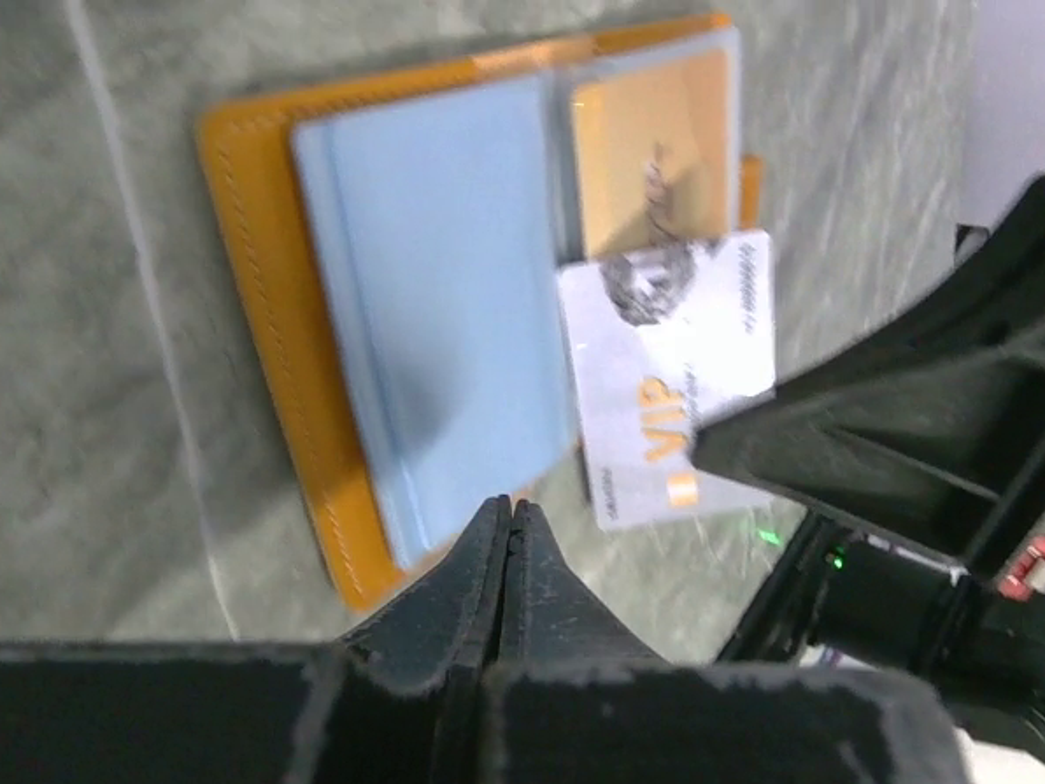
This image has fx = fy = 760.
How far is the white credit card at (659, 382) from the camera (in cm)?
20.6
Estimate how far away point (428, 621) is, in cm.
8.6
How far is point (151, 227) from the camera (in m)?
0.12
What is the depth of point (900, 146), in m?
0.36
